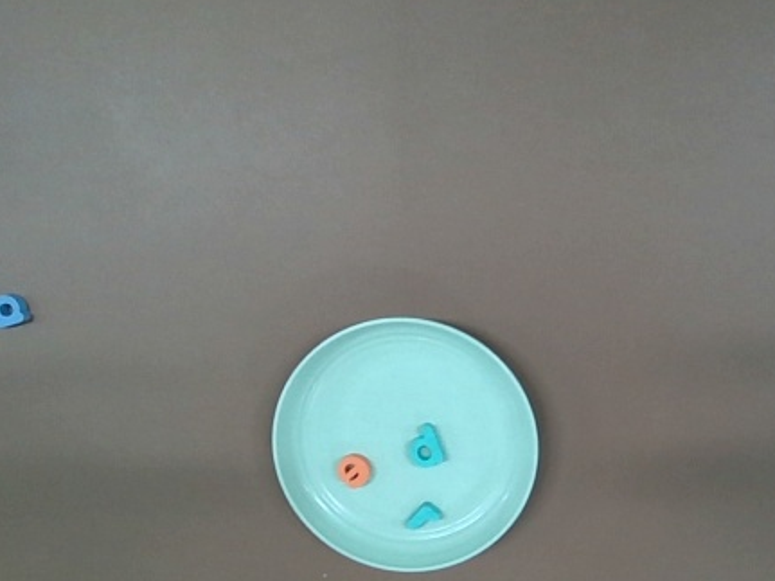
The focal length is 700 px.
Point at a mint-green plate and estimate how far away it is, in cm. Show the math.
Location: (382, 378)
Edges: (274, 445), (538, 445)
Apparent size = 538 - 274 = 264 px
Physical size ≈ 19.8 cm
Distance = focal length * physical size / apparent size = 700 * 19.8 / 264 = 52.5 cm
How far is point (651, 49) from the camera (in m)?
0.460
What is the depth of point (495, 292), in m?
0.509
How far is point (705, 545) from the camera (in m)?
0.541
